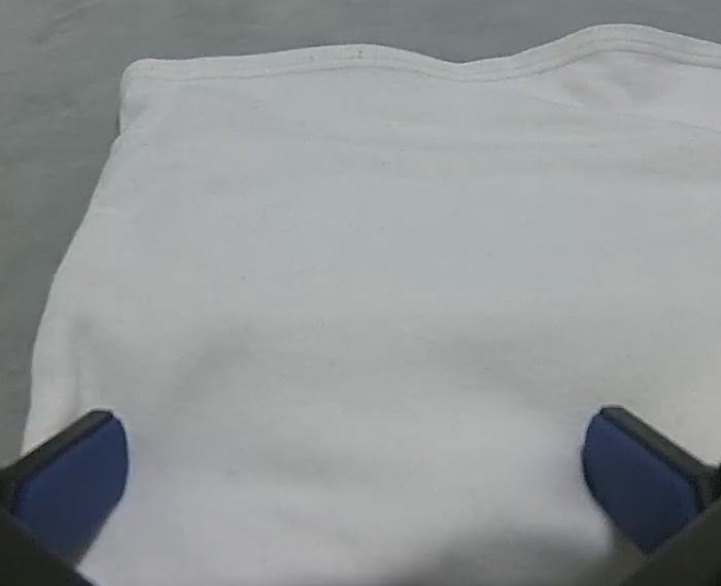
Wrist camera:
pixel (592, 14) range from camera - 44.9 cm.
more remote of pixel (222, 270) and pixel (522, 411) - Pixel (222, 270).
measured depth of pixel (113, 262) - 17.8 cm.
